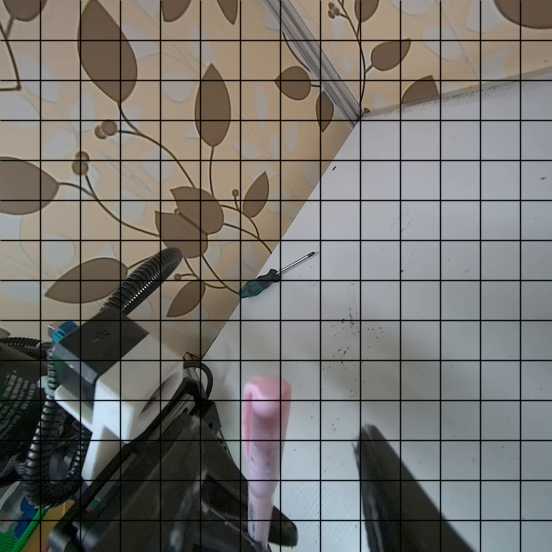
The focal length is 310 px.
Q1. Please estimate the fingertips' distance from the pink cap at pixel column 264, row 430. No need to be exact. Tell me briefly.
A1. My estimate: 0.01m.

